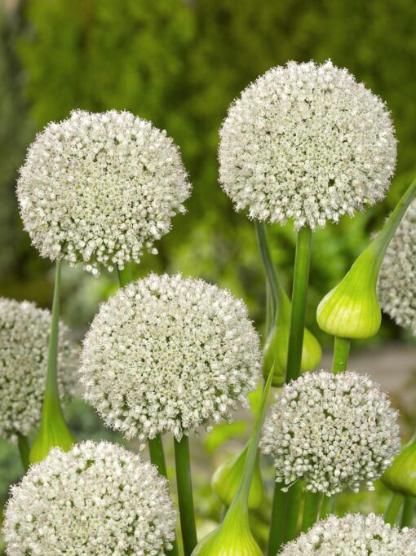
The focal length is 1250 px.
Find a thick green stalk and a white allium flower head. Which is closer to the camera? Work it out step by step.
Thick green stalk: at (292, 371), depth: about 66.8 cm
White allium flower head: at (170, 357), depth: about 60.6 cm
Compare the depths: 60.6 < 66.8
Closer: white allium flower head
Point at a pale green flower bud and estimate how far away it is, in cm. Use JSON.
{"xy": [234, 478], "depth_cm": 66.3}
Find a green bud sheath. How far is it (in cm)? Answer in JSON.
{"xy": [51, 395], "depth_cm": 64.8}
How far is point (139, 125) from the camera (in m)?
0.64
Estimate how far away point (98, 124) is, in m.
0.64
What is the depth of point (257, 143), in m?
0.64
